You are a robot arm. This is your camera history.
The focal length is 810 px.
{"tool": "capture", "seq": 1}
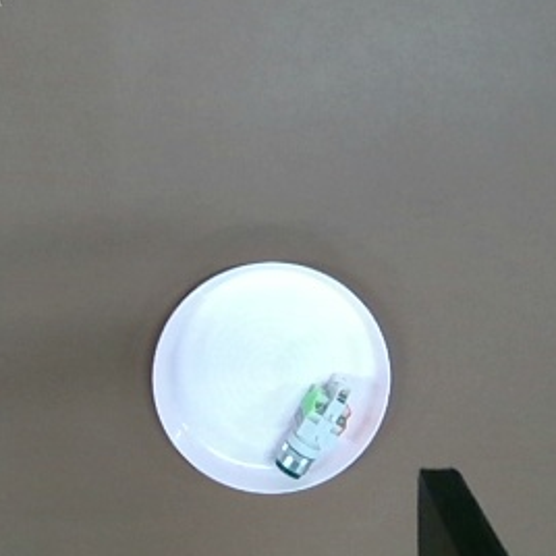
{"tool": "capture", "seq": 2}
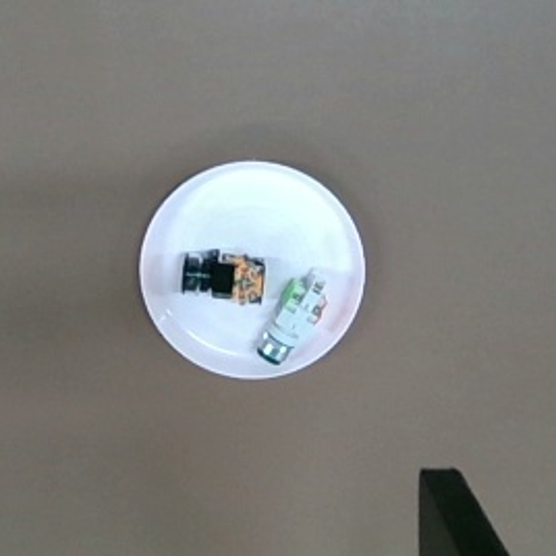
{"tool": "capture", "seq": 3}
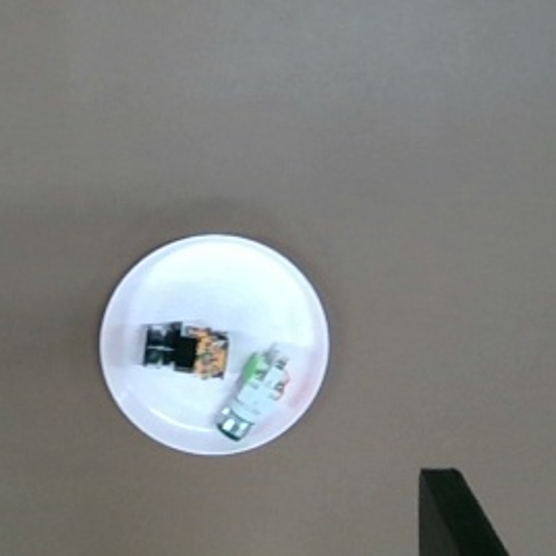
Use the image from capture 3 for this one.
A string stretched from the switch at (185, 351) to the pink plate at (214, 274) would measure 7 cm.
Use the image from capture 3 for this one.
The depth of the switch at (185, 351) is 64 cm.
